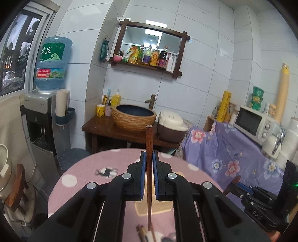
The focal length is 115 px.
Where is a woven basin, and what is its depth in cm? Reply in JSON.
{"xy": [134, 119], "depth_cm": 82.5}
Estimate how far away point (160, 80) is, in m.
1.147
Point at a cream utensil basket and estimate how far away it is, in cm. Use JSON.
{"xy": [154, 208], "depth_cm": 29.6}
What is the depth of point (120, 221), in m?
0.041
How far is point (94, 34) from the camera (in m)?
0.588
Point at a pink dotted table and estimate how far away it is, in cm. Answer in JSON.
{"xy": [84, 167], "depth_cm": 43.6}
